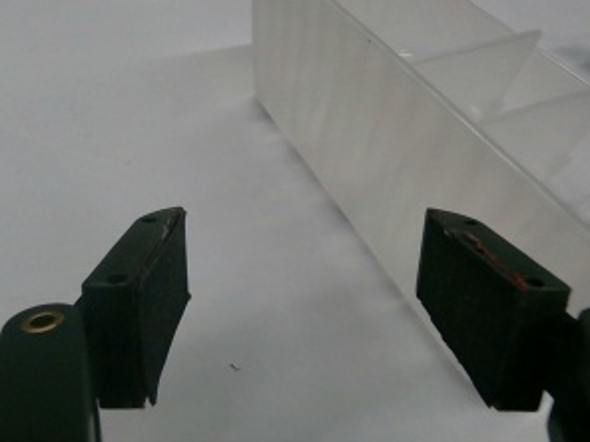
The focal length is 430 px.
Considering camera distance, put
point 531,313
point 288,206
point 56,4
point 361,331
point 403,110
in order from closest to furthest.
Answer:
point 531,313
point 403,110
point 361,331
point 288,206
point 56,4

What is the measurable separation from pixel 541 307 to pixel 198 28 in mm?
300

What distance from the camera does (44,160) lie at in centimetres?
21.3

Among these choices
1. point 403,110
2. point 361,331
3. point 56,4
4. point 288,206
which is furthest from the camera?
point 56,4

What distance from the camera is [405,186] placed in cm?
17.0

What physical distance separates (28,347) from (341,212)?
0.574ft

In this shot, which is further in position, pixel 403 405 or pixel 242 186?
pixel 242 186

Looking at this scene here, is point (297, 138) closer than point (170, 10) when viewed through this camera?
Yes

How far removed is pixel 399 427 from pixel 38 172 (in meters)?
0.201

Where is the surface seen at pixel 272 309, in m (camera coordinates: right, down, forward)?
(-0.010, 0.037, 0.183)

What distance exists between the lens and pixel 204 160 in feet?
0.752

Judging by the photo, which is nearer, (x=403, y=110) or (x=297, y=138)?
(x=403, y=110)

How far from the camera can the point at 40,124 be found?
0.228 m

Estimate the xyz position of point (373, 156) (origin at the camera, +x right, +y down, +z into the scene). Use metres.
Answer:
(0.032, -0.027, 0.180)

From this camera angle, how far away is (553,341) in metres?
0.074

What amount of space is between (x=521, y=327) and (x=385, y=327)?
0.379 feet

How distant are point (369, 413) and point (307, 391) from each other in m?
0.024

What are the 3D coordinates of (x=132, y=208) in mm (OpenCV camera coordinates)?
(-78, -6, 203)

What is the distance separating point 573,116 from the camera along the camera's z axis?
0.689 feet

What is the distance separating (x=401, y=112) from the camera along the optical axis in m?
0.157

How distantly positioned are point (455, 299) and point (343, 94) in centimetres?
11.5

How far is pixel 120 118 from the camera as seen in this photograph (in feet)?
0.787

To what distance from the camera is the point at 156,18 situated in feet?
1.011
